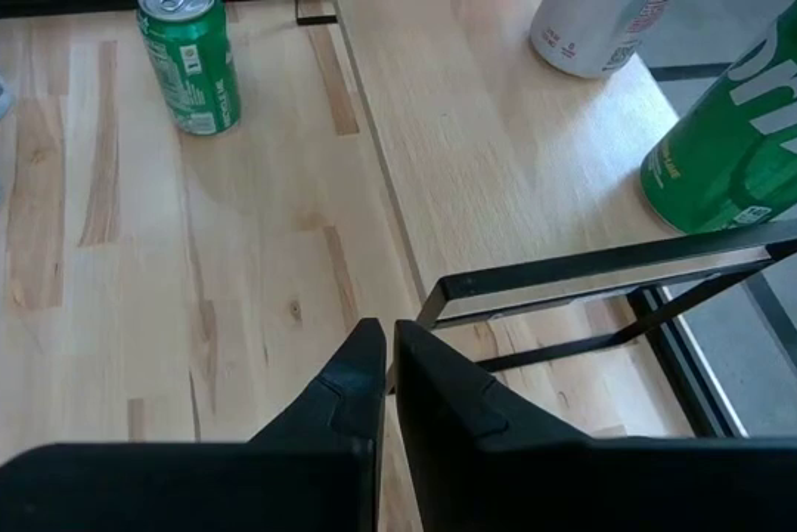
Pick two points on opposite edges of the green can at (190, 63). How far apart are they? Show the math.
True span ≈ 6.0 cm
Edge pixels: (155, 70), (232, 57)
Apparent span = sqrt((232 - 155)^2 + (70 - 57)^2) = 78 px
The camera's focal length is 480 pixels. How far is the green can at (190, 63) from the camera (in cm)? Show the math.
Distance = focal length * true span / apparent span = 480 * 6.0 / 78 = 36.9 cm
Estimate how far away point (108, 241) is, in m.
0.39
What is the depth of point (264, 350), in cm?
35.8
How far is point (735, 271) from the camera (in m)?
0.26
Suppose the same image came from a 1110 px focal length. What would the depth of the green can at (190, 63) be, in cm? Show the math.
Distance = focal length * true span / apparent span = 1110 * 6.0 / 78 = 85.4 cm
